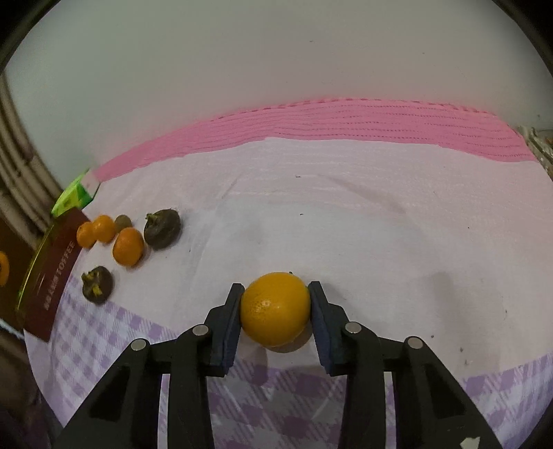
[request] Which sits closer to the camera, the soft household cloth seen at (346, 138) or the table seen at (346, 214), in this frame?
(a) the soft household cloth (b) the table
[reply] (b)
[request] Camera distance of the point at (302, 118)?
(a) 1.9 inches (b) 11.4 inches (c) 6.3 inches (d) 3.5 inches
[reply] (b)
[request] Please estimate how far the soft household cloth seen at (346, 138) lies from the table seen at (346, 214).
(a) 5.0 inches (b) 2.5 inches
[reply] (a)
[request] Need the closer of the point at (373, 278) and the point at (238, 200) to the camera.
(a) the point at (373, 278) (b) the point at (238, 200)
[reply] (a)
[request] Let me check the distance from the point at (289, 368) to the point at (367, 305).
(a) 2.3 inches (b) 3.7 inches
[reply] (a)
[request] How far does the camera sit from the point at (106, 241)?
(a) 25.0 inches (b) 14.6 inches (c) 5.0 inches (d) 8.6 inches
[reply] (d)
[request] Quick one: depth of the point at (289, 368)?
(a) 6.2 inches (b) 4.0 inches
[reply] (b)
